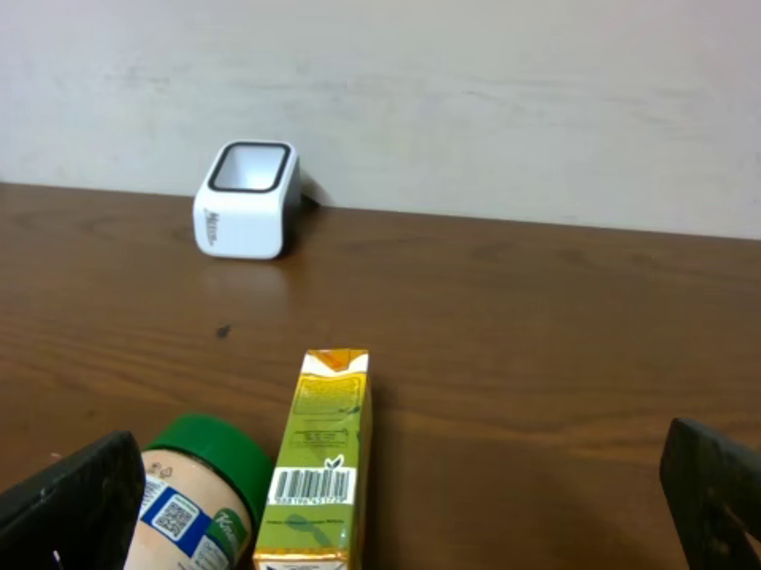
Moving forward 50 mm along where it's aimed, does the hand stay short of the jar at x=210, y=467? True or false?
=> true
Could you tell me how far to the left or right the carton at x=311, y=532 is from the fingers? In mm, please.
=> left: 33 mm
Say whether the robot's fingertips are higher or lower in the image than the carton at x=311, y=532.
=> higher
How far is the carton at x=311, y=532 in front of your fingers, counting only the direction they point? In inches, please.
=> 2.8 in
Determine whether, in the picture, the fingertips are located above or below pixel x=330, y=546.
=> above
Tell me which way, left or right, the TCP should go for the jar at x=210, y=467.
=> left
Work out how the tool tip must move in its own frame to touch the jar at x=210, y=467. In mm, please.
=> left: 80 mm, down: 93 mm and forward: 96 mm
